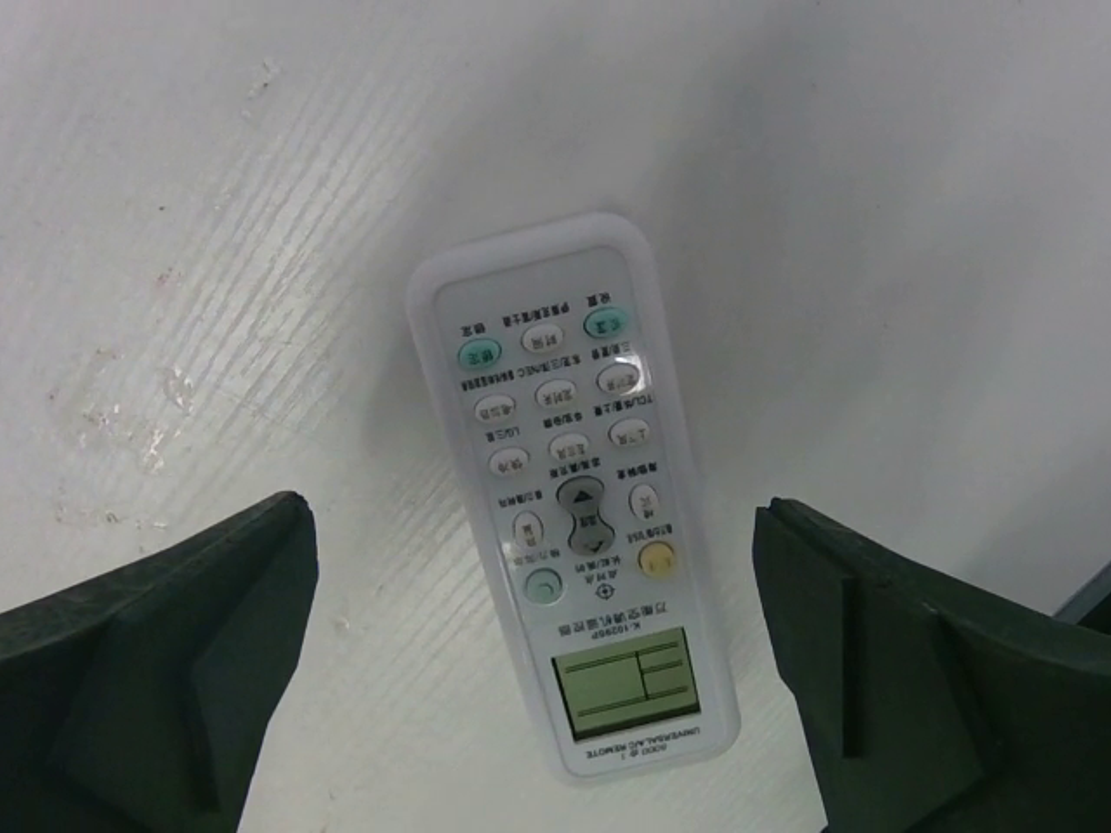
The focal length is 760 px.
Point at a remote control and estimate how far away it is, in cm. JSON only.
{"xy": [532, 304], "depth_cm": 14.8}
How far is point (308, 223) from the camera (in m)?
0.159
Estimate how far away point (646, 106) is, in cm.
15.6
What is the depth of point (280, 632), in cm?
13.0
